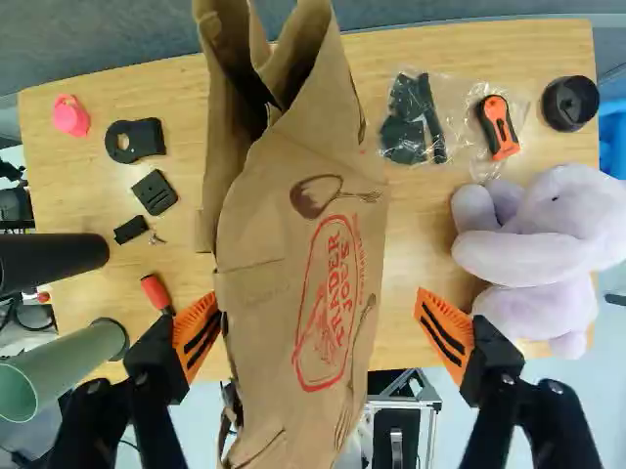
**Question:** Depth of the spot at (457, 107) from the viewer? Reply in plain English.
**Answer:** Depth: 15.5 inches.

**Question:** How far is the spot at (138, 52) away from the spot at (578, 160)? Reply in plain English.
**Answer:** Roughly 32.0 inches in a straight line.

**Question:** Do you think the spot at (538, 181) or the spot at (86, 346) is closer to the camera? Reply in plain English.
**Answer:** The closer one is the spot at (538, 181).

